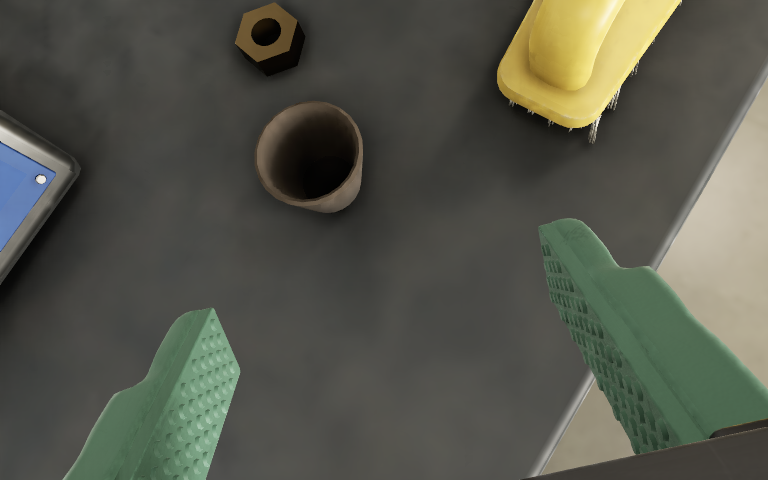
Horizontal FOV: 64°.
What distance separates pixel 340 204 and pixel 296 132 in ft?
0.13

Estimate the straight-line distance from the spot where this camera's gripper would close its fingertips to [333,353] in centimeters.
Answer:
14.0

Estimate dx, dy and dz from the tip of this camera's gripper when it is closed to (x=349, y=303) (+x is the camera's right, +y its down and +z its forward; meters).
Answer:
(-0.016, 0.015, 0.138)

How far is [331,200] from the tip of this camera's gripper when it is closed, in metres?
0.12

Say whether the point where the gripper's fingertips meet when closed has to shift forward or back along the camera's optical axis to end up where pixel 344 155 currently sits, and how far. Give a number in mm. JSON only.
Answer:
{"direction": "forward", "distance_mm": 146}

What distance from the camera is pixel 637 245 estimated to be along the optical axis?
0.28 metres

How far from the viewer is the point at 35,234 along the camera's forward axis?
30.6 cm

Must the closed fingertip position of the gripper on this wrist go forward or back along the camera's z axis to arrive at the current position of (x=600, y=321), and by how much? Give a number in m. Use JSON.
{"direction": "back", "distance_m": 0.047}

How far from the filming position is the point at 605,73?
0.26m

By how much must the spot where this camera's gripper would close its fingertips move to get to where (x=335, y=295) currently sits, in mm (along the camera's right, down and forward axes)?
(-22, 11, 139)

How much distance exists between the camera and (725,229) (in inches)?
43.30

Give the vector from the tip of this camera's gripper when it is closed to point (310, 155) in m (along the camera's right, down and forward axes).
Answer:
(-0.035, -0.056, 0.148)

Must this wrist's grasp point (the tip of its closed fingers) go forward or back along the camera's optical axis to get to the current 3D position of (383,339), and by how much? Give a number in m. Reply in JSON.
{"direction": "forward", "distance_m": 0.131}

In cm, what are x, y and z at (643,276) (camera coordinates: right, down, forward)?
(4.7, 0.7, 11.2)

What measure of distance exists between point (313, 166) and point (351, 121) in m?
0.05

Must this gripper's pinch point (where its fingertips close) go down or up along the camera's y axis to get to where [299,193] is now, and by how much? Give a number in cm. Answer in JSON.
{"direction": "up", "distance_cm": 3.7}

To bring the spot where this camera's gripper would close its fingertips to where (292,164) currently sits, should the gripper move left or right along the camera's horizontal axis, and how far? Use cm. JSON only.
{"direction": "left", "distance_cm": 4.3}

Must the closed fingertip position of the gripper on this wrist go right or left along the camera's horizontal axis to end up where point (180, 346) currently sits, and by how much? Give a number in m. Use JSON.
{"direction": "left", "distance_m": 0.044}

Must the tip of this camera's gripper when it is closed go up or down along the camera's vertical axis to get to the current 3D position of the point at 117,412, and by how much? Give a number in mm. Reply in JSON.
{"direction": "down", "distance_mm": 18}

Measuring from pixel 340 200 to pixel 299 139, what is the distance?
3.8 cm
